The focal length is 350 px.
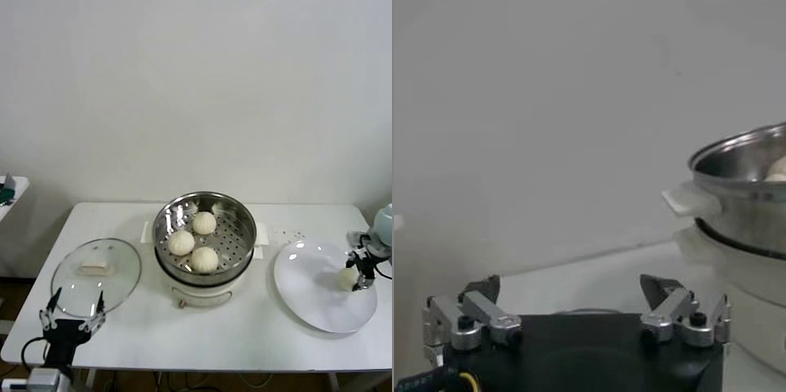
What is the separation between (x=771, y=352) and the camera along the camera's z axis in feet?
1.25

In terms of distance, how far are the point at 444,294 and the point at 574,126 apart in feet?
1.63

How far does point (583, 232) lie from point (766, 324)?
0.44 m

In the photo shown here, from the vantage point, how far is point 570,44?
26.14 inches

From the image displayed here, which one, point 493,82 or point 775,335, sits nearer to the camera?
point 775,335

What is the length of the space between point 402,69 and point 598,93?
1.309 ft

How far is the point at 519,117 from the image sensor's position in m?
0.70

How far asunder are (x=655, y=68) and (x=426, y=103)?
1.503 feet

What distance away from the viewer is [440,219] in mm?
752

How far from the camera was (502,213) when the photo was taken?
2.460 ft

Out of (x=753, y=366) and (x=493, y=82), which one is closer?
(x=753, y=366)

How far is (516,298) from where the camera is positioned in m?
0.66

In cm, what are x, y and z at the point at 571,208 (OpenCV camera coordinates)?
(-4.2, 2.6, 74.9)

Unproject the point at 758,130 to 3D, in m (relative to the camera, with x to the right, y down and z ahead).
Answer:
(0.235, -0.092, 0.527)

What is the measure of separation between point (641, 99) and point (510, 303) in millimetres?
462

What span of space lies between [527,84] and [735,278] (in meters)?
0.51

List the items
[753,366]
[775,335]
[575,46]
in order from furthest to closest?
[575,46] > [753,366] > [775,335]

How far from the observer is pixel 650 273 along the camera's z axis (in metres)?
0.65

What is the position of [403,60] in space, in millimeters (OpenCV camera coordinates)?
(-374, -272, 667)

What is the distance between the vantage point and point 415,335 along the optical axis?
825 mm

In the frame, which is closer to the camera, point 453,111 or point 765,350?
point 765,350

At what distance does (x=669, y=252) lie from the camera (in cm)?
72.2

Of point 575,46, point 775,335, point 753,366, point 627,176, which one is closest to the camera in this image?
point 775,335
